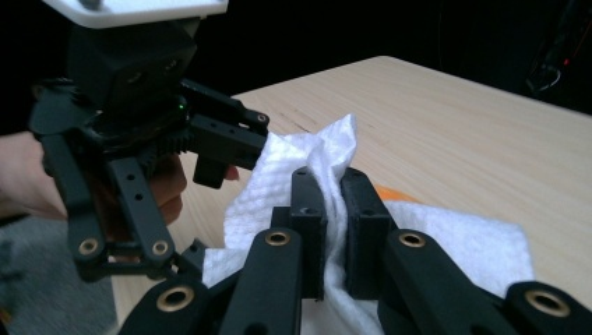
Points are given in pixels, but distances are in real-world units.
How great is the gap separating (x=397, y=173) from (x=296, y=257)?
0.979 ft

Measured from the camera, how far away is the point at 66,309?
0.960 m

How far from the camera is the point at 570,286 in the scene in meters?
0.222

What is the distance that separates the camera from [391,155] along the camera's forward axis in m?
0.369

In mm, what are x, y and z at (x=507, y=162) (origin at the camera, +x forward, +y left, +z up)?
(346, -243, 5)

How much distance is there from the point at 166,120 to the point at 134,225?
0.194 ft

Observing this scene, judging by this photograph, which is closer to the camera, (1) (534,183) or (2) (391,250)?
(2) (391,250)

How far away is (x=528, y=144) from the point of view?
1.222 ft

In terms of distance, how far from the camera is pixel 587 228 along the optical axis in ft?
0.868

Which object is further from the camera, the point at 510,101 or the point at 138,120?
the point at 510,101

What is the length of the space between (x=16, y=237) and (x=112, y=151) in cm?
152.5

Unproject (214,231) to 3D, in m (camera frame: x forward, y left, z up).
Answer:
(0.287, 0.077, -0.060)

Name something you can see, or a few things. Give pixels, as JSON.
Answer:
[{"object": "folded wipe", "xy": [328, 158]}]

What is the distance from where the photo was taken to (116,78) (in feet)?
0.404

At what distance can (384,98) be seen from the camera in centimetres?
50.2

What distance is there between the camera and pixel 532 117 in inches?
16.70

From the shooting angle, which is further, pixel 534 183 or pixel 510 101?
pixel 510 101

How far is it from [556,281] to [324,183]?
0.245m
